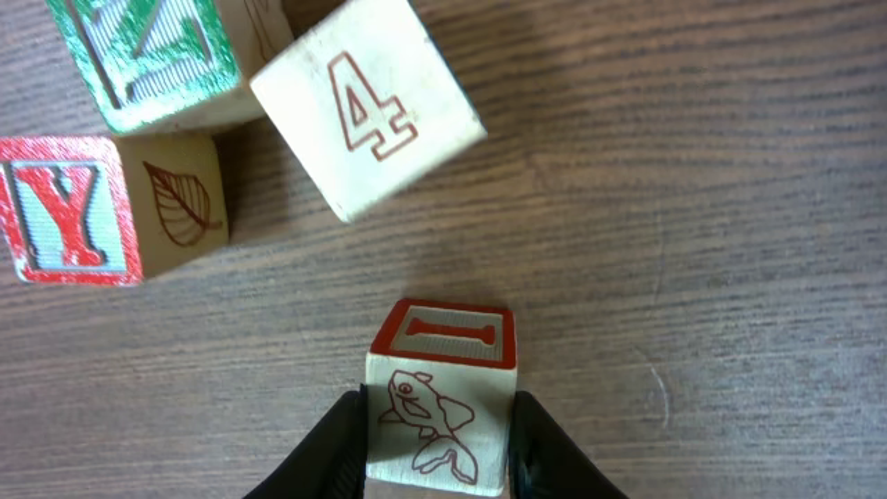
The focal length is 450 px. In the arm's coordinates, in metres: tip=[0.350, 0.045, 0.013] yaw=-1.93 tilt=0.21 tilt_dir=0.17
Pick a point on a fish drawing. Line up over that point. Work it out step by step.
Fish drawing: at (423, 409)
Going straight down, the gripper lands at: (438, 413)
Gap right in the image ≈ -0.003 m
Gap up in the image ≈ 0.004 m
Image right, in the arm's axes = (cos(yaw), sin(yaw)) = (cos(-1.93), sin(-1.93)) = (-0.352, -0.936)
Image up, in the arm's axes = (-sin(yaw), cos(yaw)) = (0.936, -0.352)
Move = gap right · image right + gap up · image up = -0.003 · (-0.352, -0.936) + 0.004 · (0.936, -0.352) = (0.005, 0.001) m
Target = tip + move = (0.350, 0.045) + (0.005, 0.001) = (0.355, 0.046) m
Distance to move = √(0.005² + 0.001²) = 0.005 m
Lined up before the move (within 0.02 m)? 0.005 < 0.02, so yes
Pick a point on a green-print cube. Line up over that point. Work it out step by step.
Green-print cube: at (171, 54)
Going straight down, the gripper lands at: (438, 413)
Gap right in the image ≈ -0.046 m
Gap up in the image ≈ 0.070 m
Image right, in the arm's axes = (cos(yaw), sin(yaw)) = (cos(-1.93), sin(-1.93)) = (-0.352, -0.936)
Image up, in the arm's axes = (-sin(yaw), cos(yaw)) = (0.936, -0.352)
Move = gap right · image right + gap up · image up = -0.046 · (-0.352, -0.936) + 0.070 · (0.936, -0.352) = (0.082, 0.018) m
Target = tip + move = (0.350, 0.045) + (0.082, 0.018) = (0.432, 0.063) m
Distance to move = √(0.082² + 0.018²) = 0.084 m
Lined up before the move (within 0.02 m)? 0.084 ≥ 0.02, so no
